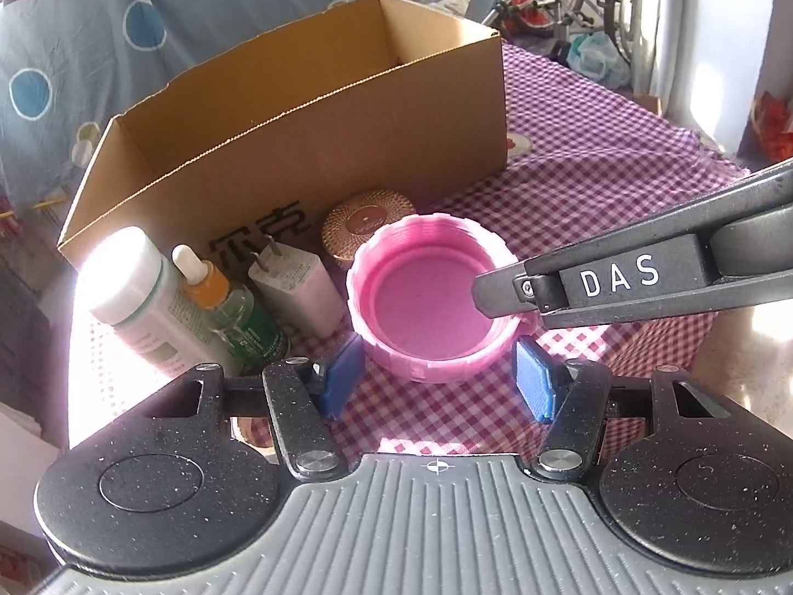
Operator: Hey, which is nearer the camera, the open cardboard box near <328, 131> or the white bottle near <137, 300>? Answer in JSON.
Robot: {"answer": "white bottle"}
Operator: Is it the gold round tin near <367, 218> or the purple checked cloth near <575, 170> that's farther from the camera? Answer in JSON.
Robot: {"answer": "purple checked cloth"}
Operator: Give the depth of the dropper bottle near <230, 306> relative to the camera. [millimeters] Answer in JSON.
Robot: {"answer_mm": 183}
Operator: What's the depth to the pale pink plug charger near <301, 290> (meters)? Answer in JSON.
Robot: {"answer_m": 0.201}
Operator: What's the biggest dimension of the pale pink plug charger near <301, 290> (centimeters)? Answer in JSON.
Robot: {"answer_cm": 6.3}
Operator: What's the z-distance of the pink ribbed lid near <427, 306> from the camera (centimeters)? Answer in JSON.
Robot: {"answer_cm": 16.3}
